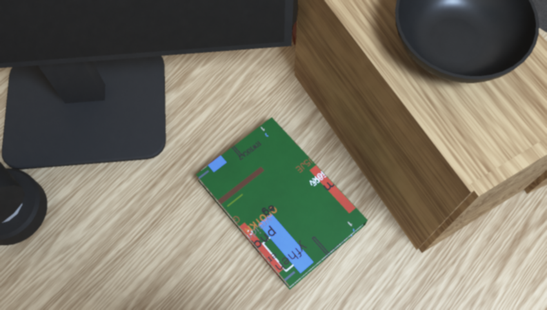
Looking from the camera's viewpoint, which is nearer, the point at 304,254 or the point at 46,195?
the point at 304,254

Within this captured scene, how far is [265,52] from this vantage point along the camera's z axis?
859mm

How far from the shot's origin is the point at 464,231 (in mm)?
756

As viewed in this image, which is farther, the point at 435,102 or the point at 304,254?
the point at 304,254

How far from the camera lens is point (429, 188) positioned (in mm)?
617

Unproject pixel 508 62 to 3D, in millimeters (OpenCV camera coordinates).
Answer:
(225, -88, 564)

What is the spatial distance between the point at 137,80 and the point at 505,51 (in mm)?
489

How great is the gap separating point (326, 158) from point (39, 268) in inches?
15.53

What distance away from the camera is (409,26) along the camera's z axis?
0.591 metres

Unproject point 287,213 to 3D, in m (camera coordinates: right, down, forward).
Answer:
(0.017, 0.073, 0.740)

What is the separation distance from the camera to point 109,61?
0.843 m

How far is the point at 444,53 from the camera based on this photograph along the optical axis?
0.589m

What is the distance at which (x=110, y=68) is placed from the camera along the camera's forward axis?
0.839 m

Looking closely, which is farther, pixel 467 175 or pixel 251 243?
pixel 251 243

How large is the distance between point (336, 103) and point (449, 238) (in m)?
0.225

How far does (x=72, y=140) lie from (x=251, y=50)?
0.281m

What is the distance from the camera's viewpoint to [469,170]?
546mm
